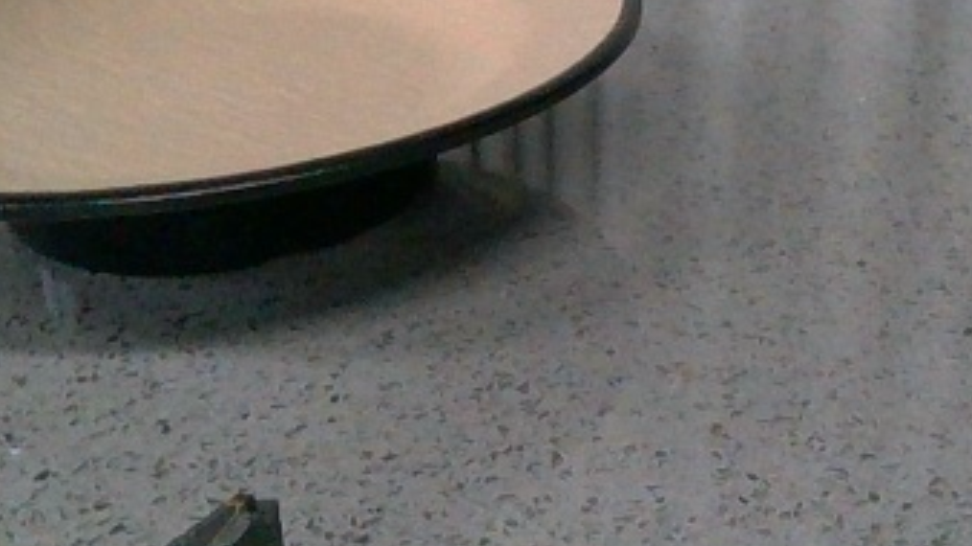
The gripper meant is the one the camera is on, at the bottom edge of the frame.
State the distance between the gripper fingertips and the brown plate seen at [142, 50]. -> 291 millimetres
